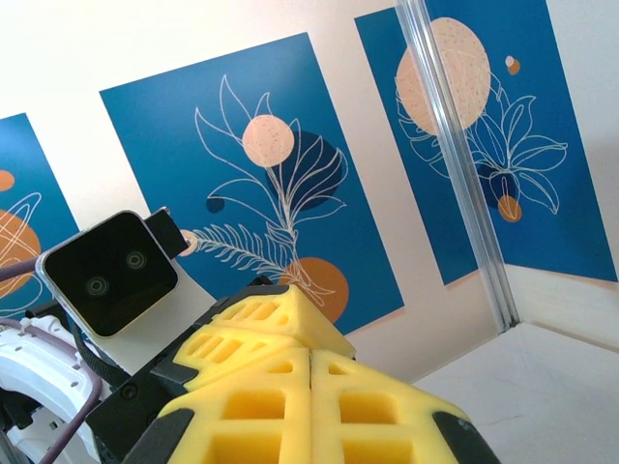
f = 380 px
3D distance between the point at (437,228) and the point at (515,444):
441 mm.
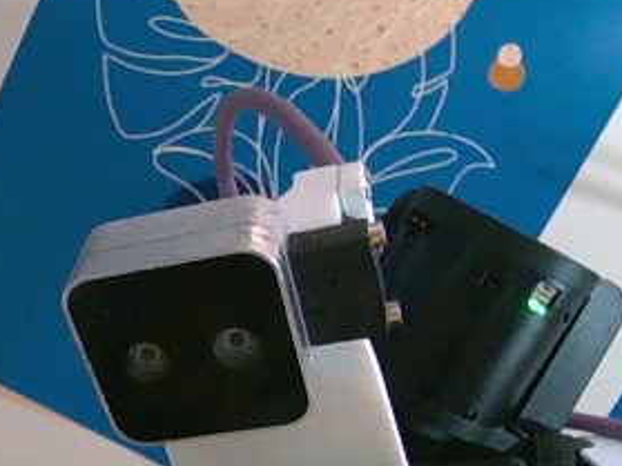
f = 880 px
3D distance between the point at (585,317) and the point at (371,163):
434 mm.
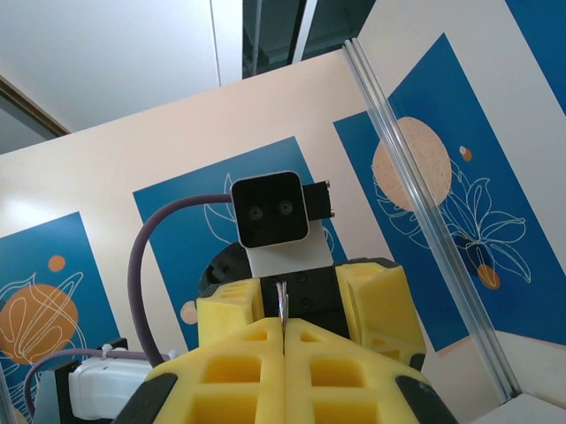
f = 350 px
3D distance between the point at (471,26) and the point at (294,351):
688 mm.
